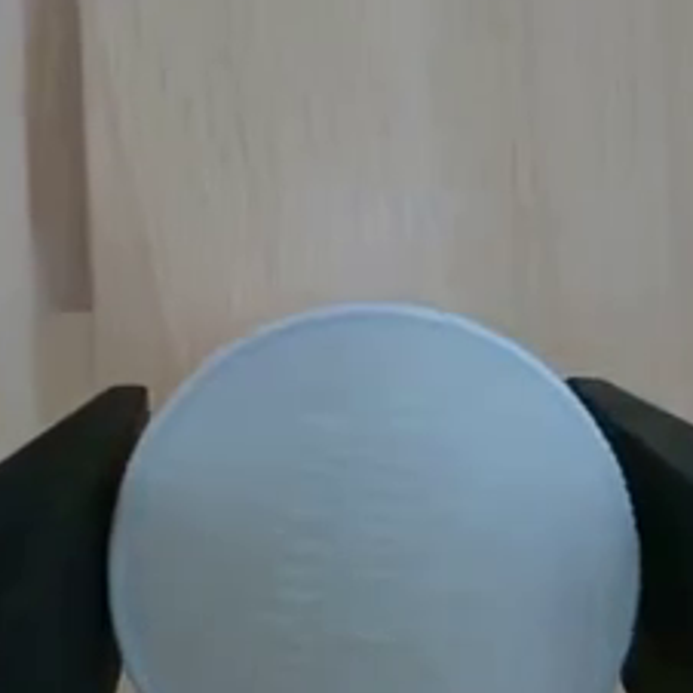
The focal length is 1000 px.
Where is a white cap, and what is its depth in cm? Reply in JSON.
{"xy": [176, 547], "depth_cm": 8.1}
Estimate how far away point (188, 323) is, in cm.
17.1
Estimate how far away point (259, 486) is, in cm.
8.2
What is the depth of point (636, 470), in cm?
8.6
